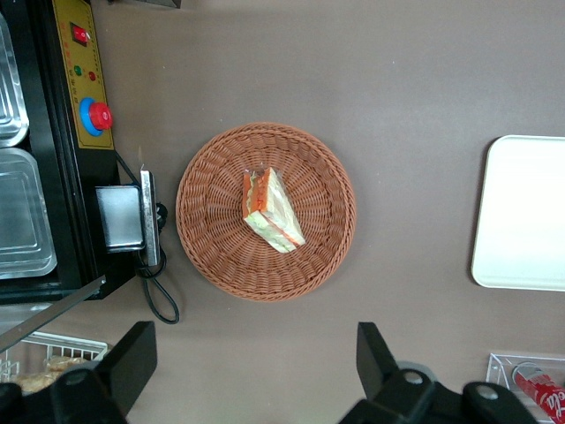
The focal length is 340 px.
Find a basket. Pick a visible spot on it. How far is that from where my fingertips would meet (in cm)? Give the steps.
Where the fingertips would meet: at (259, 326), depth ≈ 16.3 cm
Basket: at (212, 256), depth ≈ 59.4 cm
Ahead = object depth − fingertip depth = 59.4 − 16.3 = 43.1 cm
Right of the fingertips ≈ -11.4 cm
Down from the fingertips ≈ 1.7 cm
Total distance = √(ahead² + right² + down²) = √(43.1² + (-11.4)² + 1.7²) = 44.6 cm
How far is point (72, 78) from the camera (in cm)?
48.1
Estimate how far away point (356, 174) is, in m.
0.591
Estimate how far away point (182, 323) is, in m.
0.654
